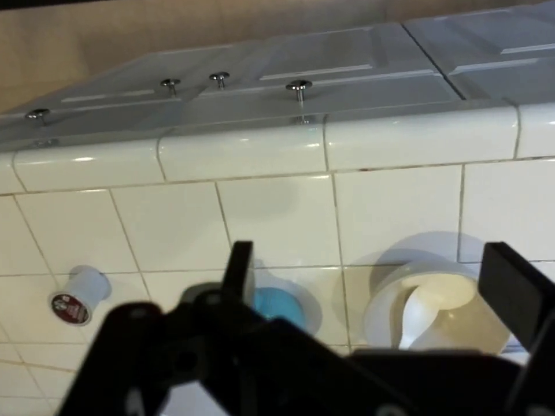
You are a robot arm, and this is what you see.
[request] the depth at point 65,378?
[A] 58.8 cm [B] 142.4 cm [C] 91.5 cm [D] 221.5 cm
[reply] A
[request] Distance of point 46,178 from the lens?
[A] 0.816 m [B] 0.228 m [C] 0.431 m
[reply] C
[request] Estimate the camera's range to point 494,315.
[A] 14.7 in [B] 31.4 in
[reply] A
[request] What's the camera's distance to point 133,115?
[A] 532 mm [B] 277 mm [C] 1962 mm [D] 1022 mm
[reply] A
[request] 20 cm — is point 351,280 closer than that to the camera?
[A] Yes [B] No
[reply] B
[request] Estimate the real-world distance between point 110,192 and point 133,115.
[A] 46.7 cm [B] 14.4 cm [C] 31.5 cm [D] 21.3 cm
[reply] B
